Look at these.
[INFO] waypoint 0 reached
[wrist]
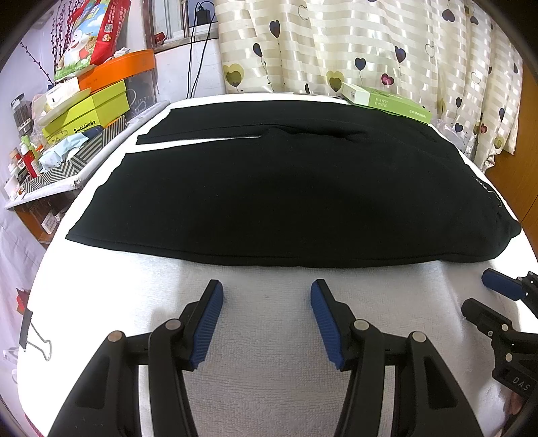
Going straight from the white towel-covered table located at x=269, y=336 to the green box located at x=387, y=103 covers 547 millimetres.
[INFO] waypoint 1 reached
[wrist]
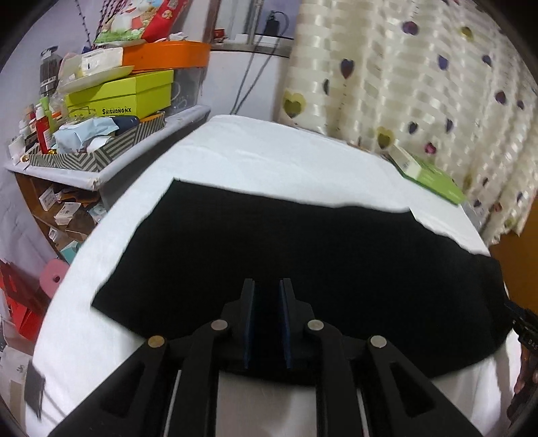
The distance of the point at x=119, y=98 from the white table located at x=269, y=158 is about 340 millimetres.
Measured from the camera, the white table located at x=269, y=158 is 309 millimetres away.
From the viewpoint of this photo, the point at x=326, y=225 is 206 millimetres away.
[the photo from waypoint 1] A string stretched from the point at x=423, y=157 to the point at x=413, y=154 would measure 133 millimetres.
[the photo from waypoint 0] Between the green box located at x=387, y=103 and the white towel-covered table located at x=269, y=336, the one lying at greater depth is the green box.
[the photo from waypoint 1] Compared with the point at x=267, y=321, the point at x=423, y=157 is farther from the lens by 394 millimetres.
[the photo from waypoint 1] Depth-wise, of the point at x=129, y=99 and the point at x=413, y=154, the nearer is the point at x=129, y=99.
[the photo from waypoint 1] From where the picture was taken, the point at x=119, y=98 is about 270 millimetres away.
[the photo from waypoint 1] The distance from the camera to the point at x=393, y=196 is 319 millimetres.
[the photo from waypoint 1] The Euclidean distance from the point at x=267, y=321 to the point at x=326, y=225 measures 118 millimetres.
